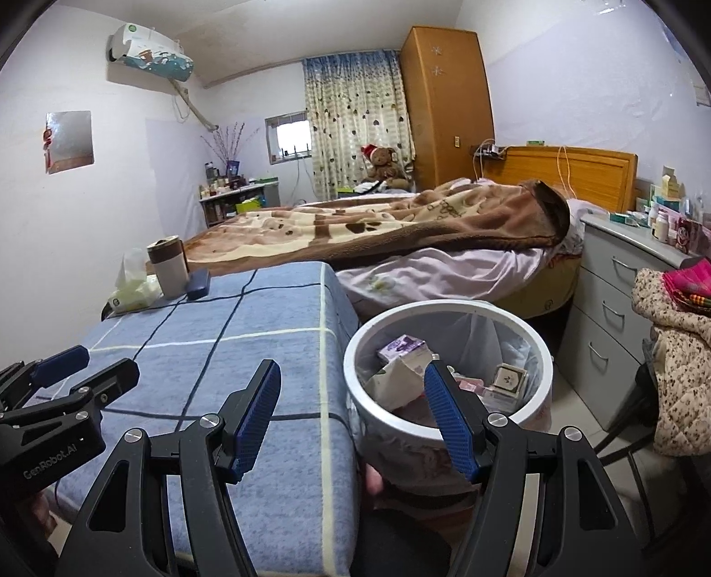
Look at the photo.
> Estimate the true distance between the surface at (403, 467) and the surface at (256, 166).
120.0 inches.
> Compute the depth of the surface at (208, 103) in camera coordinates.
89.3 inches.
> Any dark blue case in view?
Yes.
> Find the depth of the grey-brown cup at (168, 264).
20.4 inches.
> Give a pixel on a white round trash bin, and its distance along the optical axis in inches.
(405, 450), 8.3 inches
